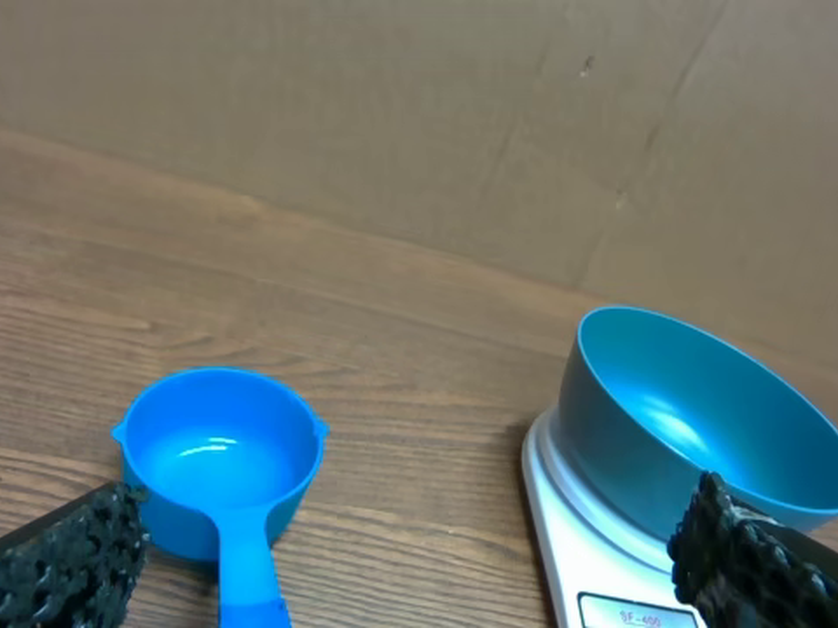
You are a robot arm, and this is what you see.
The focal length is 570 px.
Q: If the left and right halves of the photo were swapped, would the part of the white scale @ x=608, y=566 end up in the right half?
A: No
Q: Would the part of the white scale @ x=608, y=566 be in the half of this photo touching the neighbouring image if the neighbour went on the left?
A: No
